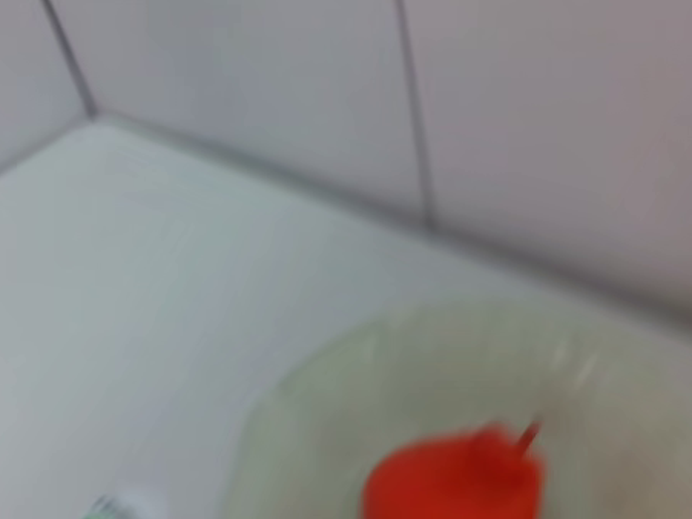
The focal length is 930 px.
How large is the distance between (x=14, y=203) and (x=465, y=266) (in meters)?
0.411

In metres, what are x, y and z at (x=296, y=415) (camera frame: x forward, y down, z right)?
(0.481, 0.081, -0.026)

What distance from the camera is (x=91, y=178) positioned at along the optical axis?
2.633ft

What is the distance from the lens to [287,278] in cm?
64.2

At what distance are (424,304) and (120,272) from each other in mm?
274

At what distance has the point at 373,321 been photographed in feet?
1.665

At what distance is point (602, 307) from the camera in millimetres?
559

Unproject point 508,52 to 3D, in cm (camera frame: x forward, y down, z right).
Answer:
(53.1, -11.5, 9.1)

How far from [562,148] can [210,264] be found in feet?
0.872

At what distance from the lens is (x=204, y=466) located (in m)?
0.525

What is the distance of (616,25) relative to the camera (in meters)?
0.477

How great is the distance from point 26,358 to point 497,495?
1.201 feet

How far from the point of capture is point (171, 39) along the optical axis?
29.23 inches

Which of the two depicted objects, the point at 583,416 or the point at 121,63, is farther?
the point at 121,63

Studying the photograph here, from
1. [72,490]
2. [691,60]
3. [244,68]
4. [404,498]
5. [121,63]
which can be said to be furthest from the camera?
[121,63]

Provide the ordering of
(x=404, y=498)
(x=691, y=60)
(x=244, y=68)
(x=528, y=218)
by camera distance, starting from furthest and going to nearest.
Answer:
(x=244, y=68)
(x=528, y=218)
(x=691, y=60)
(x=404, y=498)

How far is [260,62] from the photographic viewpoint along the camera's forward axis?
685 mm

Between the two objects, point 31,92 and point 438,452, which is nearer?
point 438,452

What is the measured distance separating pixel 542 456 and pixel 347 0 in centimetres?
30.3

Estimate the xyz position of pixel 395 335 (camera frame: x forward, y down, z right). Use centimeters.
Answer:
(50.9, 4.2, 2.7)

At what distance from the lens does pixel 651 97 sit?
1.600 feet

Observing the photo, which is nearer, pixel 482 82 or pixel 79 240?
pixel 482 82

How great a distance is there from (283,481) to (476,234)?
0.804ft
